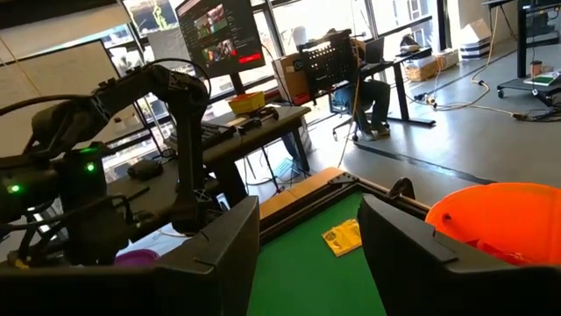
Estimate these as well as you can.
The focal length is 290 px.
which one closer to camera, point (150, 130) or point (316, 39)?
The closer one is point (316, 39).
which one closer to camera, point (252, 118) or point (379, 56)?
The closer one is point (252, 118).
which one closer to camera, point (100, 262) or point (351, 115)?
The closer one is point (100, 262).
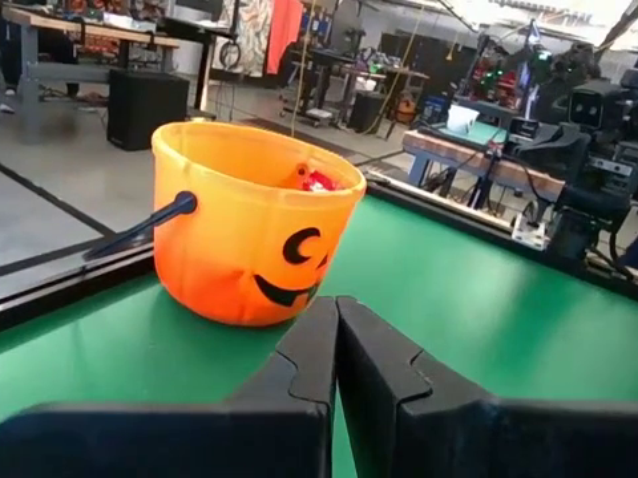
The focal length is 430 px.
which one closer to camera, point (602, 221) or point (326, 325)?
The closer one is point (326, 325).
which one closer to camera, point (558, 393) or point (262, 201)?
The closer one is point (262, 201).
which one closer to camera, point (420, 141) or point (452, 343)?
The closer one is point (452, 343).
